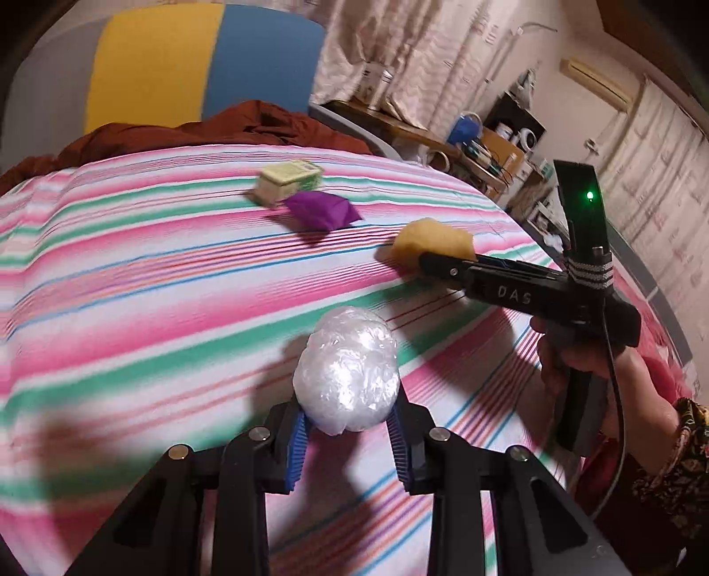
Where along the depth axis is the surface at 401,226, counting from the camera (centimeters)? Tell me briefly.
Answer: Estimated at 29.2 centimetres.
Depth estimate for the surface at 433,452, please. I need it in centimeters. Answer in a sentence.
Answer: It's roughly 6.9 centimetres from the lens.
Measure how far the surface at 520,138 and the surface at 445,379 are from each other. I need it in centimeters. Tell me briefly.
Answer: Around 241.2 centimetres.
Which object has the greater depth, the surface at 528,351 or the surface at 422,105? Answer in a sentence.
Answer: The surface at 422,105 is the farther one.
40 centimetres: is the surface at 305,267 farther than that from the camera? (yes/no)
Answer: No.
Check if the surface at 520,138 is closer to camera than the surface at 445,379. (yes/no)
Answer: No.
